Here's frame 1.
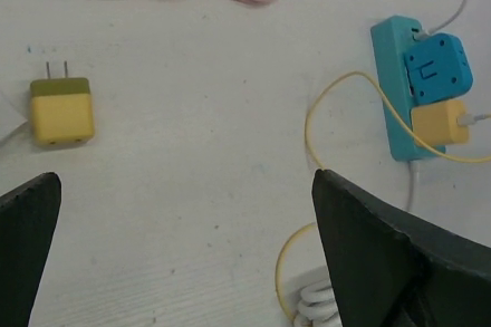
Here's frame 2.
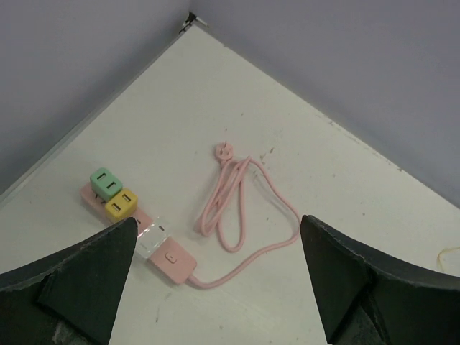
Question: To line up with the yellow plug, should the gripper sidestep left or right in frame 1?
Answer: right

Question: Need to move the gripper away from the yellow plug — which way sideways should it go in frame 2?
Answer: right

